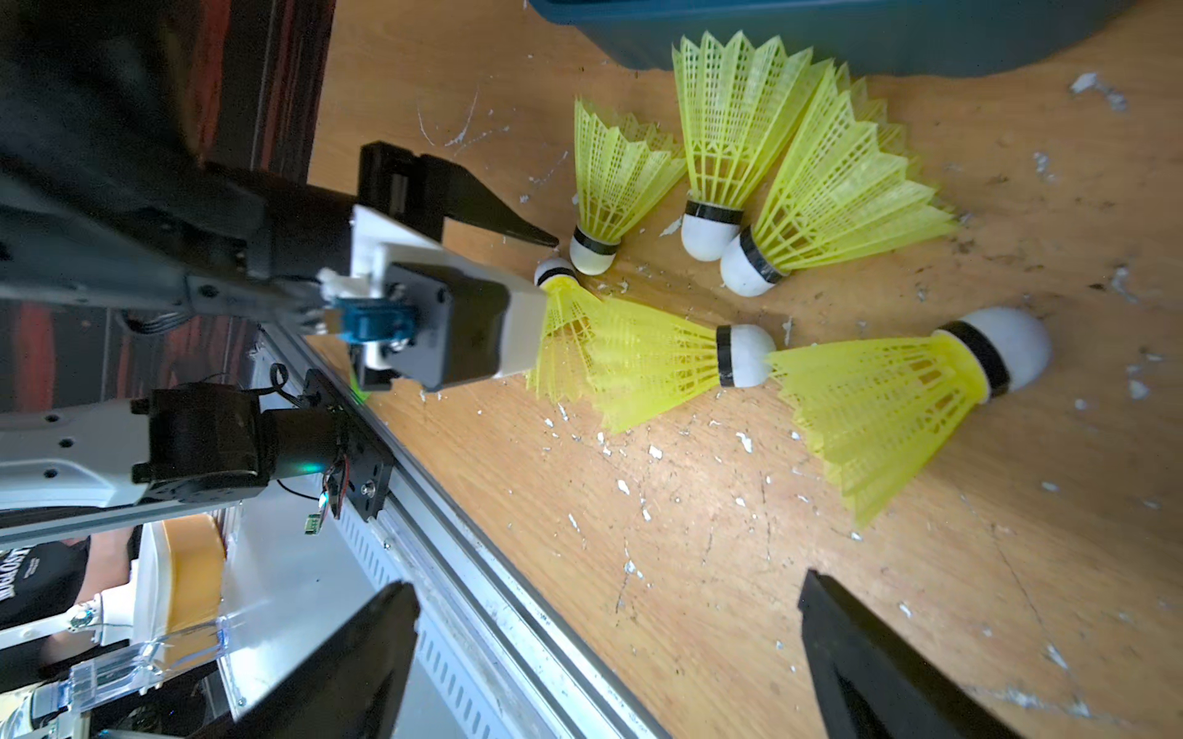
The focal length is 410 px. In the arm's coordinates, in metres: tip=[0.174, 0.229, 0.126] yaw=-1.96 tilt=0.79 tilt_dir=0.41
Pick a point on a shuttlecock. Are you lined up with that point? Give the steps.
Shuttlecock: at (630, 165)
Going straight down, the gripper lands at: (749, 498)
Gap right in the image ≈ -0.040 m
Gap up in the image ≈ 0.142 m
Image right, in the arm's axes = (cos(yaw), sin(yaw)) = (cos(-1.96), sin(-1.96)) = (-0.379, -0.925)
Image up, in the arm's axes = (-sin(yaw), cos(yaw)) = (0.925, -0.379)
Move = gap right × image right + gap up × image up = -0.040 × (-0.379, -0.925) + 0.142 × (0.925, -0.379) = (0.147, -0.017) m
Goal = tip + move = (0.174, 0.229) + (0.147, -0.017) = (0.321, 0.212) m
Distance to move = √(0.147² + (-0.017)²) = 0.148 m
Lined up (within 0.02 m)? 0.148 ≥ 0.02, so no
